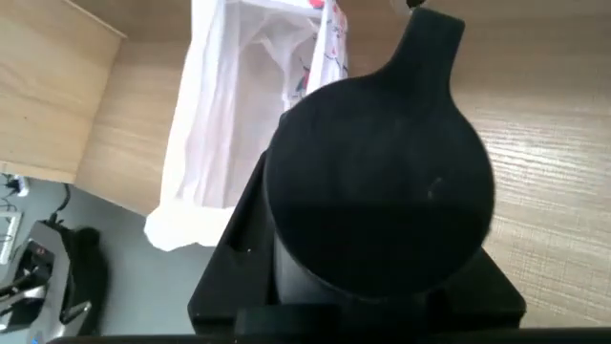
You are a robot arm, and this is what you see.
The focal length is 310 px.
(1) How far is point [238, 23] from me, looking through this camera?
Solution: ~14.0 inches.
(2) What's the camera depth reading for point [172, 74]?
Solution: ~20.7 inches.
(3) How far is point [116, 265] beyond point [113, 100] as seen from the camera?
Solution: ~28.6 inches.
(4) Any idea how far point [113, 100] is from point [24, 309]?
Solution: ~52.1 inches.
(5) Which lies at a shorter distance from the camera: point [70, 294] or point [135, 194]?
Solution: Point [135, 194].
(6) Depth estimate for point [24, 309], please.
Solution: ~51.7 inches.
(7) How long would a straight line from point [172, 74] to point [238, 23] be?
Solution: ~8.9 inches.
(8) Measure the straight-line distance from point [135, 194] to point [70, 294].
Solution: ~44.9 inches.
